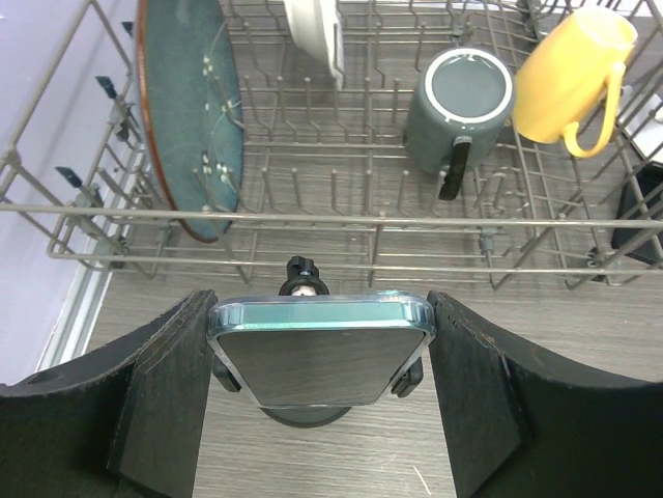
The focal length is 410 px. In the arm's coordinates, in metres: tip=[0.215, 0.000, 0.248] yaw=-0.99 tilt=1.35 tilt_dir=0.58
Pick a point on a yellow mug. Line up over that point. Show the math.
Yellow mug: at (576, 66)
Spot straight below the gripper: (333, 393)
Gap right in the picture ≈ 0.213 m
Gap up in the picture ≈ 0.244 m
Picture right, in the arm's axes = (cos(yaw), sin(yaw)) = (cos(-0.99), sin(-0.99)) = (0.549, -0.836)
Picture up, in the arm's axes = (-sin(yaw), cos(yaw)) = (0.836, 0.549)
Move = gap right * picture right + gap up * picture up = 0.213 * (0.549, -0.836) + 0.244 * (0.836, 0.549) = (0.321, -0.044) m
Target = tip + move = (0.215, 0.000) + (0.321, -0.044) = (0.536, -0.044) m
Length of the move = sqrt(0.321^2 + (-0.044)^2) = 0.324 m
Lined up to begin with (within 0.02 m)? 0.324 >= 0.02, so no
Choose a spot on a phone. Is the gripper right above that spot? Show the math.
Phone: at (295, 352)
Spot straight below the gripper: (333, 393)
Gap right in the picture ≈ -0.009 m
Gap up in the picture ≈ -0.019 m, after correcting for the viewing angle (in raw pixels, the point is above the landing spot)
Picture right, in the arm's axes = (cos(yaw), sin(yaw)) = (cos(-0.99), sin(-0.99)) = (0.549, -0.836)
Picture up, in the arm's axes = (-sin(yaw), cos(yaw)) = (0.836, 0.549)
Move = gap right * picture right + gap up * picture up = -0.009 * (0.549, -0.836) + (-0.019) * (0.836, 0.549) = (-0.021, -0.003) m
Target = tip + move = (0.215, 0.000) + (-0.021, -0.003) = (0.194, -0.003) m
Length of the move = sqrt((-0.021)^2 + (-0.003)^2) = 0.021 m
Lined up (within 0.02 m)? 0.021 >= 0.02, so no
